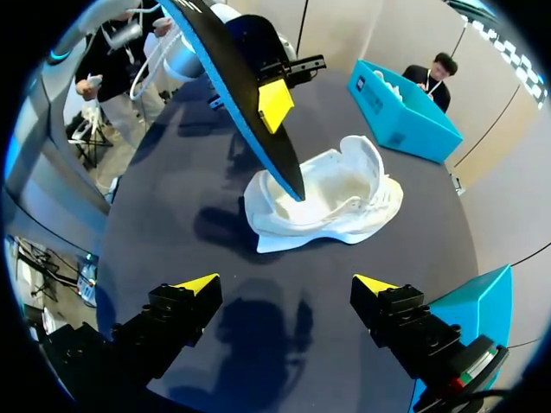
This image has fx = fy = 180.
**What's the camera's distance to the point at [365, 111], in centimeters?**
46.8

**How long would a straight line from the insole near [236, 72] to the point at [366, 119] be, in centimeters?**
52.3

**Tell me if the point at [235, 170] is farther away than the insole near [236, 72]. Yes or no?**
Yes.

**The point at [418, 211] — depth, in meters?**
0.328

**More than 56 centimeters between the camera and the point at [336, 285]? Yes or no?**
No.

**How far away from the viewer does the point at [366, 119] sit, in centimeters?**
46.5

